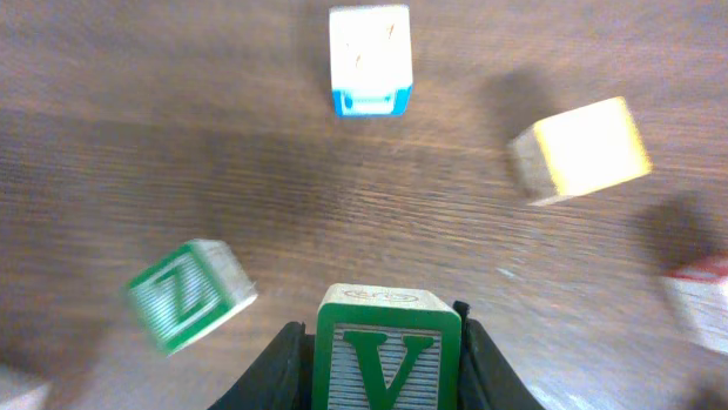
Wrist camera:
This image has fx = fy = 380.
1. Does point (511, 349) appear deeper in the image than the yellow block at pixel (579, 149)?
yes
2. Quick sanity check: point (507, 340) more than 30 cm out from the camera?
no
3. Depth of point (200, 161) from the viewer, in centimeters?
17 cm
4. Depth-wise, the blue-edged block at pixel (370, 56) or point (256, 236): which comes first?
the blue-edged block at pixel (370, 56)
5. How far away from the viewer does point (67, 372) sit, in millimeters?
159 mm
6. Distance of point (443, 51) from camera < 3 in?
no
